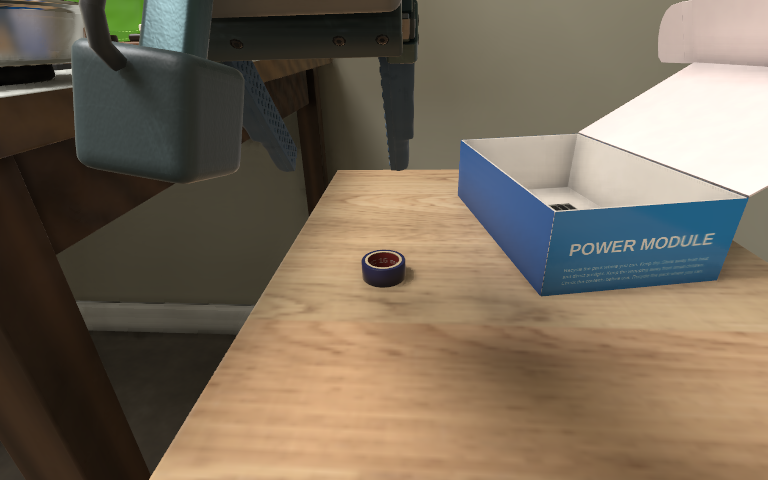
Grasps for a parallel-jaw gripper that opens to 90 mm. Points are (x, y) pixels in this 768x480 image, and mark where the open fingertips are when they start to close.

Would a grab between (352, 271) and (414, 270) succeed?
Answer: Yes

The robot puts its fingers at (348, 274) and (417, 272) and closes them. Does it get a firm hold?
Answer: Yes

